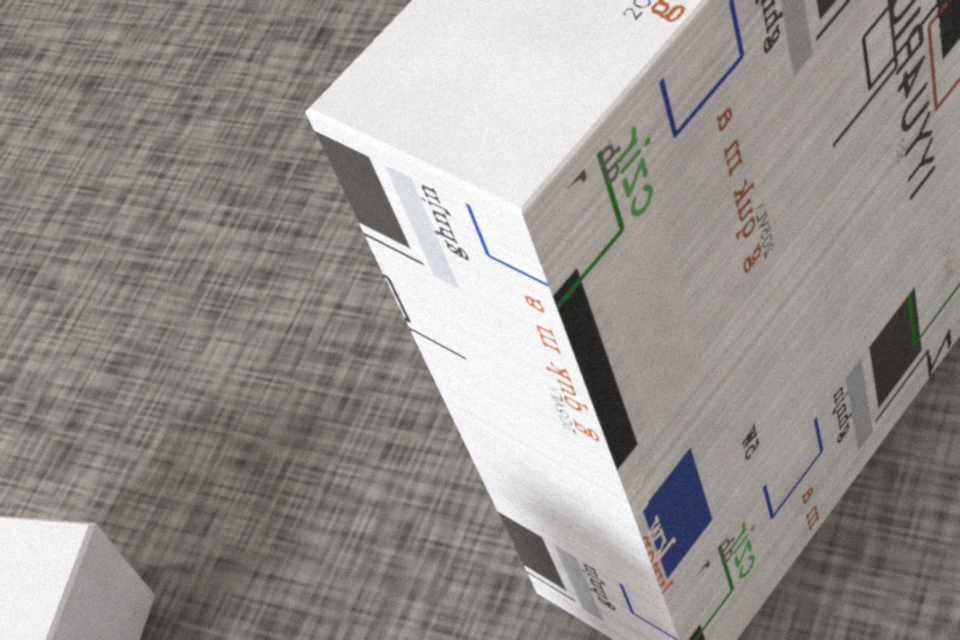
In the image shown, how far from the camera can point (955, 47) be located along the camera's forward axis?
474 mm

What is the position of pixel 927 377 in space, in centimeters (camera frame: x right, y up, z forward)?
(13.4, -1.7, 55.5)

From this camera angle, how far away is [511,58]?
375mm

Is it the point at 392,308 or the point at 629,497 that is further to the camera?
the point at 392,308

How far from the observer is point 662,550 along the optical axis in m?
0.460

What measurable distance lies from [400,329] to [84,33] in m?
0.222

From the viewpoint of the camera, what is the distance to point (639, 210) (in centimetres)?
38.4

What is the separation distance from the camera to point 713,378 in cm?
44.3

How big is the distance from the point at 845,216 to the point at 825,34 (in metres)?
0.062

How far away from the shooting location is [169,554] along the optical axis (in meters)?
0.589

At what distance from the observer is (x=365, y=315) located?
0.627 metres

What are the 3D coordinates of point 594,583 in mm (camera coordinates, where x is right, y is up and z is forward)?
(31, -71, 502)

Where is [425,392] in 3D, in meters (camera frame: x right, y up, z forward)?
(-0.018, -0.023, 0.602)

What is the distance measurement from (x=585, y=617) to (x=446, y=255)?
0.176 m

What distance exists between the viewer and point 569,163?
357mm

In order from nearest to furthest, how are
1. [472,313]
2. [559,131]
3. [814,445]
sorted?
[559,131] → [472,313] → [814,445]

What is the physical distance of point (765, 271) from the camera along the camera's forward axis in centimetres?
44.2

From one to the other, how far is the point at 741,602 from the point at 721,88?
0.178m

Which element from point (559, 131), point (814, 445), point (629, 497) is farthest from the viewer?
point (814, 445)

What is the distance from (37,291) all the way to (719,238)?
0.333 meters

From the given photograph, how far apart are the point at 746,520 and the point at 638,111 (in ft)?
0.529
